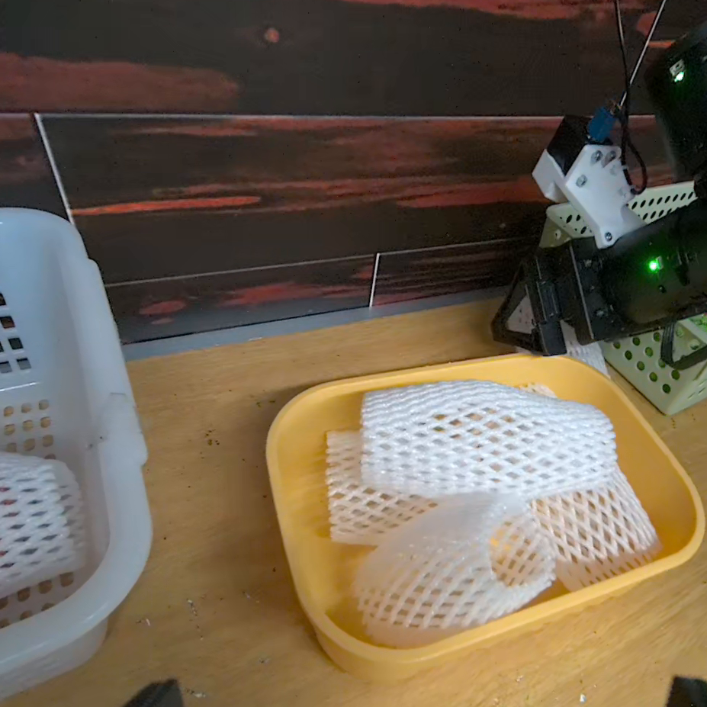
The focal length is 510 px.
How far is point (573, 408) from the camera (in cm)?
29.0
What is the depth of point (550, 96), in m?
0.416
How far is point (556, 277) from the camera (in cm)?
33.2
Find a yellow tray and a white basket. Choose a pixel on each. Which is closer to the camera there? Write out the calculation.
Yellow tray: at (687, 506), depth ≈ 30.8 cm
White basket: at (108, 397), depth ≈ 22.8 cm
Compare the depths: 22.8 < 30.8
Answer: white basket
